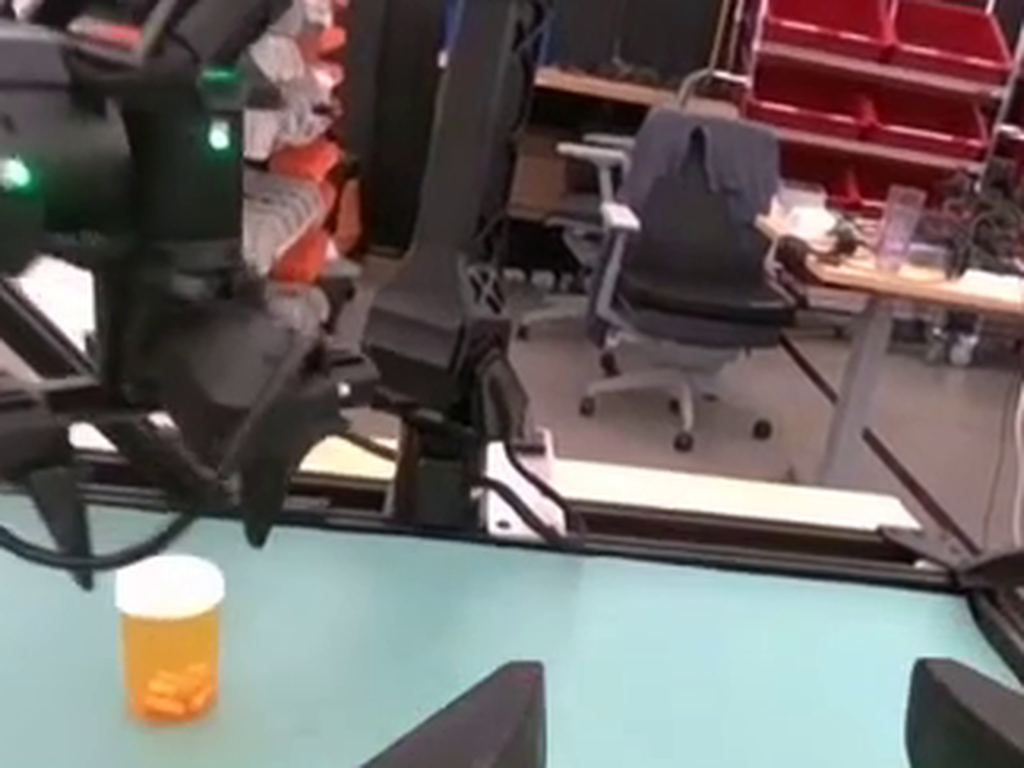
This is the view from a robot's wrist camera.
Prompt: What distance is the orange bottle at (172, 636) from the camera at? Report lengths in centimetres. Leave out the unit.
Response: 45.1

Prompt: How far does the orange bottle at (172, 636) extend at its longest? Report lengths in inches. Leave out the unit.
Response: 3.0

